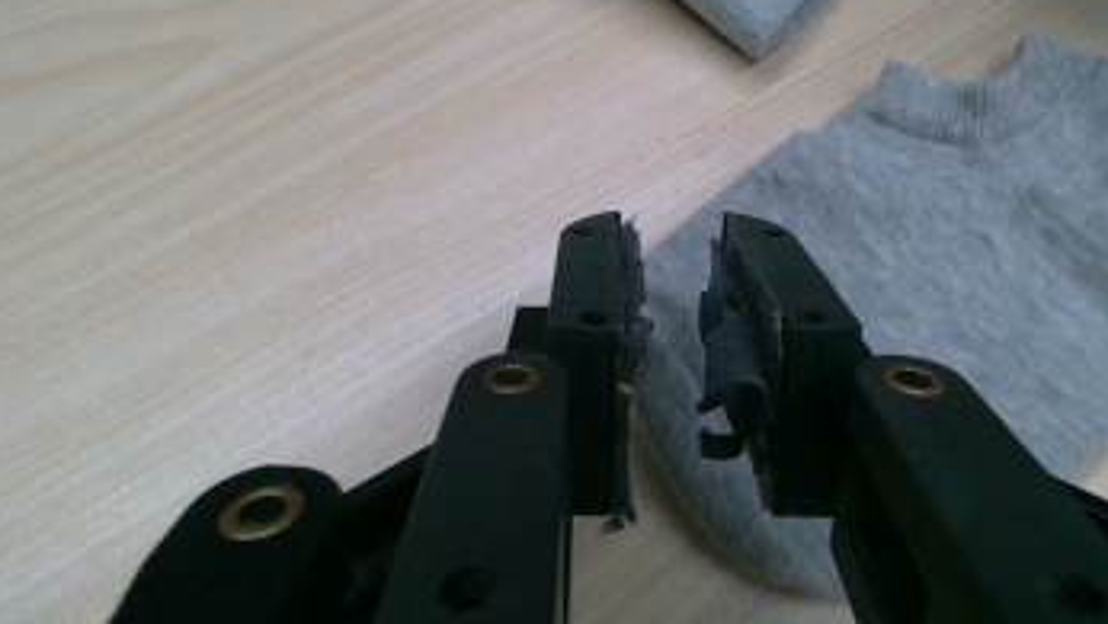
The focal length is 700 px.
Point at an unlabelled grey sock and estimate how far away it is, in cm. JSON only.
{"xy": [1042, 235], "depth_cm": 14.1}
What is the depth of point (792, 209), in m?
0.142
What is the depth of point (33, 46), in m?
0.163
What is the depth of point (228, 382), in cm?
12.3
